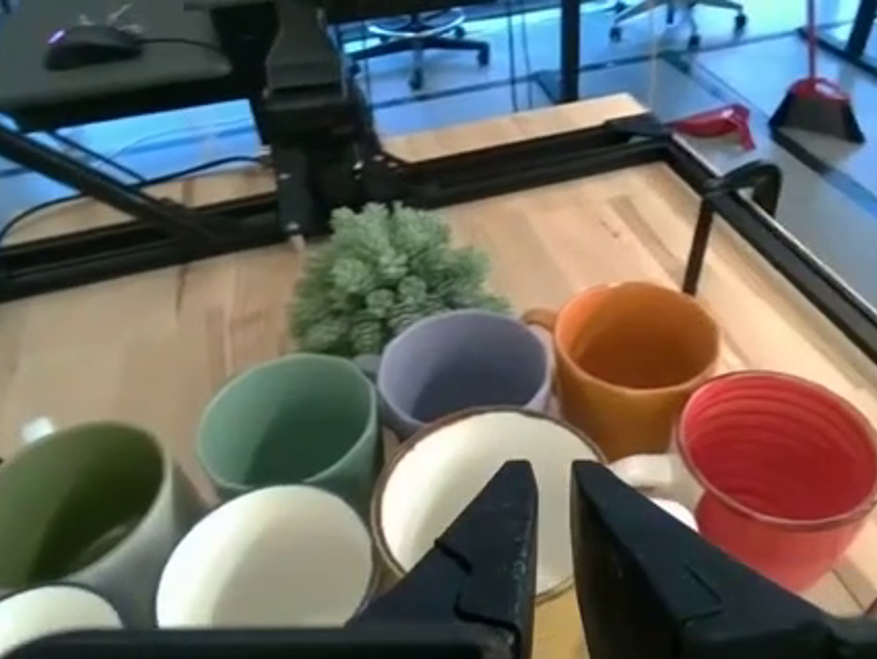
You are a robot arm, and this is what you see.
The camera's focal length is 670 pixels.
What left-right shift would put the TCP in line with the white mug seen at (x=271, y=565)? 10 centimetres to the left
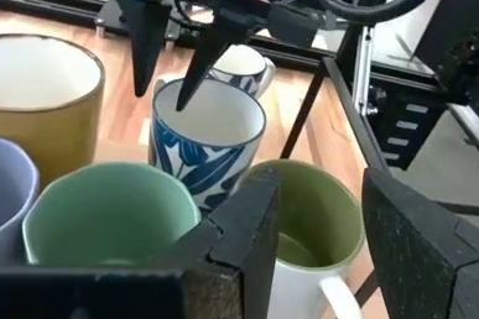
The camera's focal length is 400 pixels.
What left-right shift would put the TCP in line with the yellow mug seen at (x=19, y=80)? 20 centimetres to the left
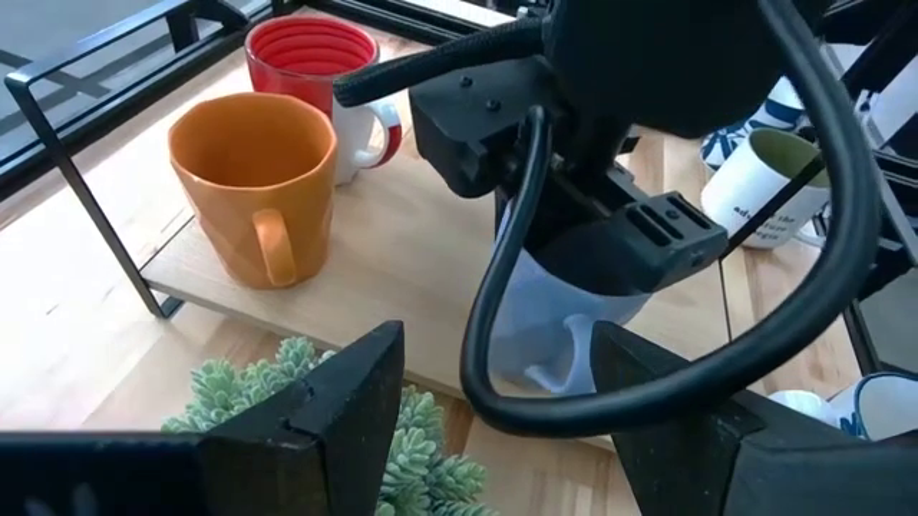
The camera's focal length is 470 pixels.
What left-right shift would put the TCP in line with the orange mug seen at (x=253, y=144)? 14 centimetres to the left
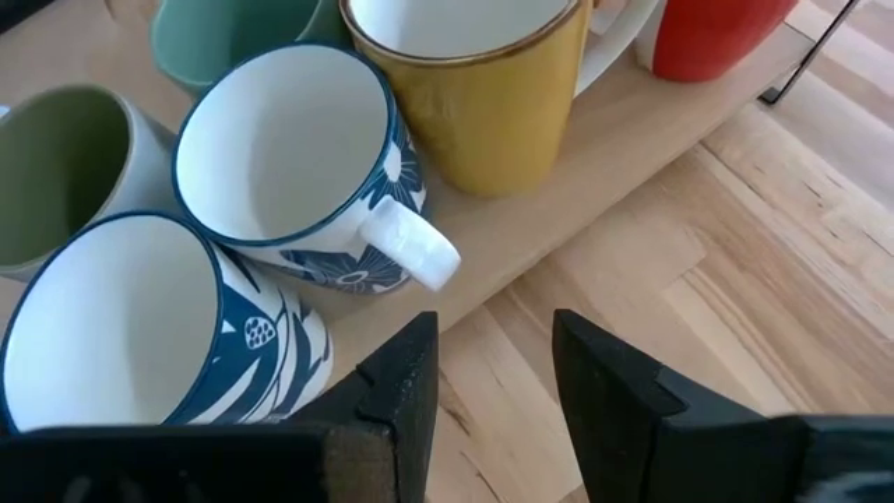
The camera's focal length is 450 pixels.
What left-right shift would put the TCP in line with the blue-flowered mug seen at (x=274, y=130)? 8 centimetres to the left
